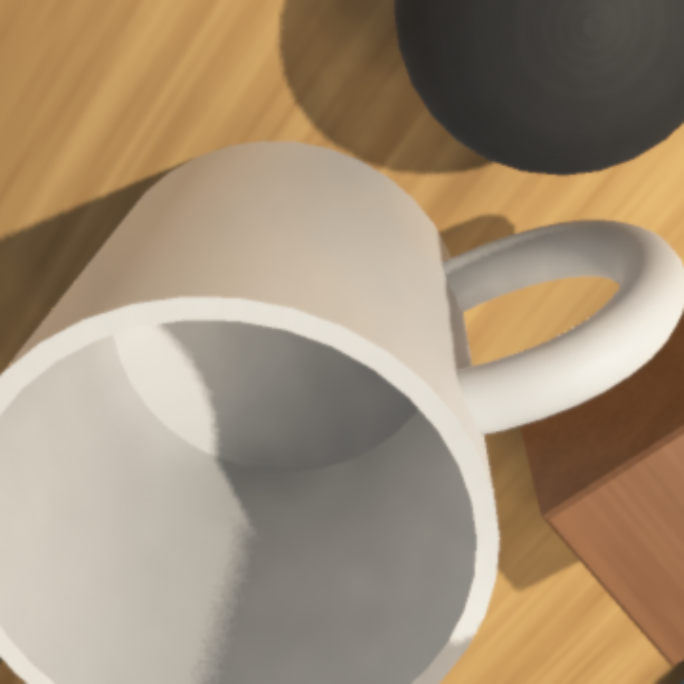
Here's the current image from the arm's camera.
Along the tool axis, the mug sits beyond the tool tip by 9.6 cm.
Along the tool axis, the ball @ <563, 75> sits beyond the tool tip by 4.8 cm.
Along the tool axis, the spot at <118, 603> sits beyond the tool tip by 4.0 cm.
